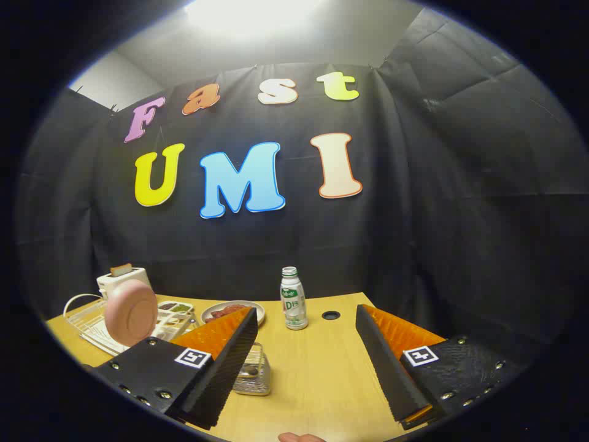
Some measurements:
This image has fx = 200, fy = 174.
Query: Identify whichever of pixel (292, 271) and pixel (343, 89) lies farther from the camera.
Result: pixel (343, 89)
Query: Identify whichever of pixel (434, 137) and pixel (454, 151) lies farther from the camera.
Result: pixel (434, 137)
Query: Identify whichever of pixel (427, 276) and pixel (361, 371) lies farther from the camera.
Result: pixel (427, 276)
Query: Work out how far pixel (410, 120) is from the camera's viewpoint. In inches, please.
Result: 24.3 inches
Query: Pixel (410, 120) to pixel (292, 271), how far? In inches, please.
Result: 30.8 inches
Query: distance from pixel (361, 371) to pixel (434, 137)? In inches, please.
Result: 31.7 inches
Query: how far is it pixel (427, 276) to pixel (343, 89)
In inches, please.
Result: 38.9 inches
